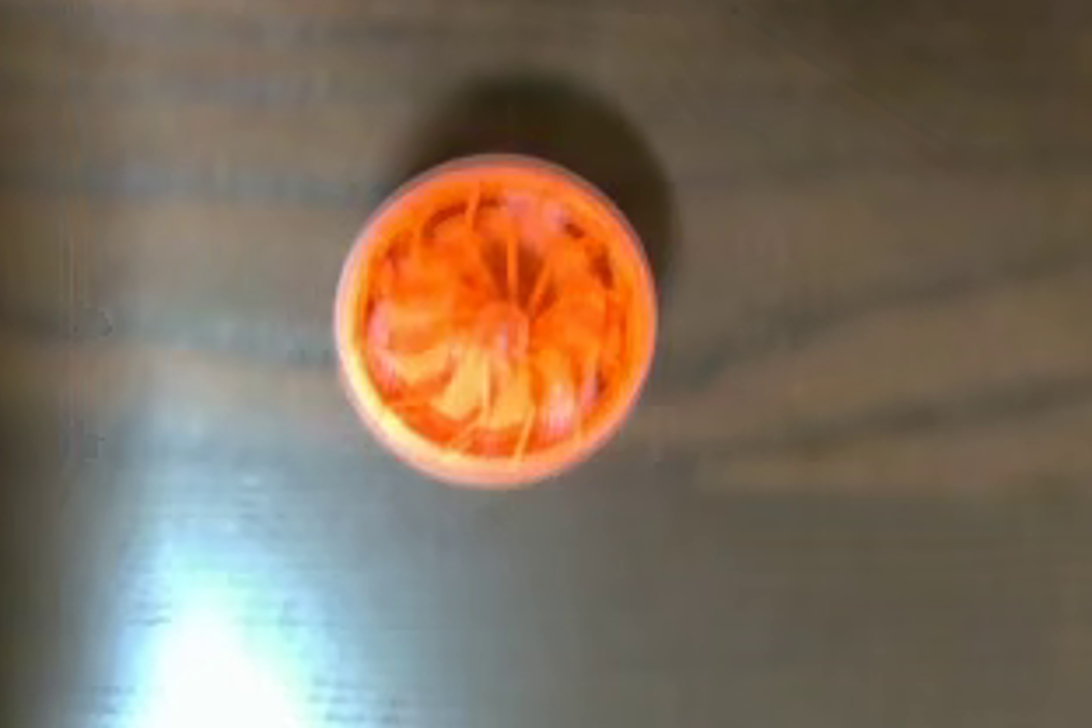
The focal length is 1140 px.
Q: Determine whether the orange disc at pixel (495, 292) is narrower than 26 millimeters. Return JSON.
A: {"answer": false}
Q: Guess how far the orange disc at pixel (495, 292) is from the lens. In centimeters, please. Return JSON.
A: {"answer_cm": 18.1}
